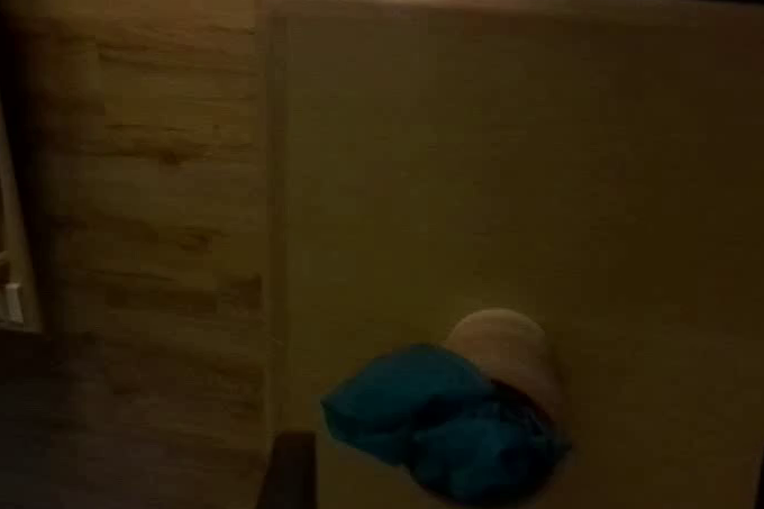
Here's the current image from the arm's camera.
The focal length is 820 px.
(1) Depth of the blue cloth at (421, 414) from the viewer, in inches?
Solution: The camera is 19.3 in from the blue cloth at (421, 414).
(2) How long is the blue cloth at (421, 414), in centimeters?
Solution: 13.2 cm.
